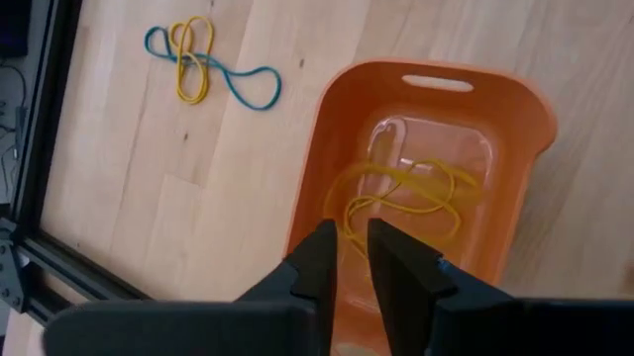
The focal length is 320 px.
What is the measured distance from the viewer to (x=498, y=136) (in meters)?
0.181

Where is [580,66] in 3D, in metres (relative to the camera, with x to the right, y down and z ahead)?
(0.139, -0.062, 0.170)

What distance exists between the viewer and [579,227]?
171 millimetres

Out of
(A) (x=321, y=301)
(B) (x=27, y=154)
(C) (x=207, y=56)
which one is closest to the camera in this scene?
(A) (x=321, y=301)

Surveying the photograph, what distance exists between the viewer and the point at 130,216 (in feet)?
0.977

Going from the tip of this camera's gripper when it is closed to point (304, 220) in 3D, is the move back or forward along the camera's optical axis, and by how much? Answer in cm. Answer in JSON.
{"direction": "forward", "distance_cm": 6.7}

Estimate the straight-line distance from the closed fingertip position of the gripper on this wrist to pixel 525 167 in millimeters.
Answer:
95

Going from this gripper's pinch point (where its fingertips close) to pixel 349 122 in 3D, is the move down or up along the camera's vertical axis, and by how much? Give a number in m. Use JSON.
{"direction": "up", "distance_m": 0.054}

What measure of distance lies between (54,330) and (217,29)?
0.880 feet

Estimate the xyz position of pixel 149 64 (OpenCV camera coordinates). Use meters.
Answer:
(-0.154, -0.105, 0.287)

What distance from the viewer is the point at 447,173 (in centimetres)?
19.2

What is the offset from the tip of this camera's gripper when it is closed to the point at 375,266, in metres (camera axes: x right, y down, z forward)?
(0.006, 0.005, -0.017)

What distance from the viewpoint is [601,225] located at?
0.167 meters

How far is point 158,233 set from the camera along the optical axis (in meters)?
0.285

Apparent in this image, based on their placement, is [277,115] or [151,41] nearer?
[277,115]

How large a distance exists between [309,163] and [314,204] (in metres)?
0.027

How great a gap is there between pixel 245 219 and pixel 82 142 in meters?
0.208

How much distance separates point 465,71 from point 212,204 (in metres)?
0.206

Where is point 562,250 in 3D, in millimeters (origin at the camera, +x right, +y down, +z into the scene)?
(133, 38, 174)

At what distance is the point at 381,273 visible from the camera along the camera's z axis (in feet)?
0.283

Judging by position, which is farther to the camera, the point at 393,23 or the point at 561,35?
the point at 393,23

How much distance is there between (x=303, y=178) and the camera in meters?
0.165

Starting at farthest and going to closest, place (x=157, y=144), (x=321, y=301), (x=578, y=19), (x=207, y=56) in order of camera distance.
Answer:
(x=157, y=144), (x=207, y=56), (x=578, y=19), (x=321, y=301)

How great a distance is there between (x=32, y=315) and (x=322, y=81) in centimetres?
37.6

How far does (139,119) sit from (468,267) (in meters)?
0.293

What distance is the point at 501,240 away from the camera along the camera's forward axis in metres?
0.154

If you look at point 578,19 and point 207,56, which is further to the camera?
point 207,56
